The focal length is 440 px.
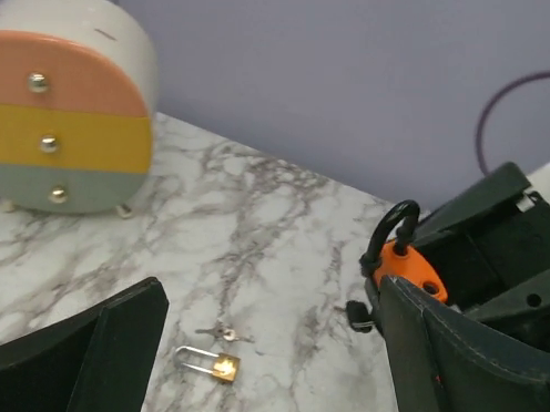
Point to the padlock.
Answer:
(414,270)

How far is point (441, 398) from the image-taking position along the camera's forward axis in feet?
0.28

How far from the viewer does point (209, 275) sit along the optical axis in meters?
0.59

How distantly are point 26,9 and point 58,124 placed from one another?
0.13 m

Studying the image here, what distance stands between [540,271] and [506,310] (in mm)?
48

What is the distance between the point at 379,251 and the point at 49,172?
1.545ft

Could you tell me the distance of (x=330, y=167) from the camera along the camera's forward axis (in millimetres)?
858

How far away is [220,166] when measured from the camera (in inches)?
30.53

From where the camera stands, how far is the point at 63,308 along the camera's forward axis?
1.667ft

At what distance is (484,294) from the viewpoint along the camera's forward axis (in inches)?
11.00

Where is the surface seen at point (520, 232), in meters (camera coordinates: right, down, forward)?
(0.159, 0.017, 0.273)

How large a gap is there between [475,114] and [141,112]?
520 millimetres

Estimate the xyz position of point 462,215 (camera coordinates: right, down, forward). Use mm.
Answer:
(117, 6, 265)

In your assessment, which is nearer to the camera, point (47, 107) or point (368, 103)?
point (47, 107)

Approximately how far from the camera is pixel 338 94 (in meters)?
0.77

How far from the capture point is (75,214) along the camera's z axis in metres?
0.62

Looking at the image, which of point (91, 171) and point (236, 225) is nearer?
point (91, 171)

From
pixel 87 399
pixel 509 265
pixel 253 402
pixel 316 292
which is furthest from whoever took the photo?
pixel 316 292
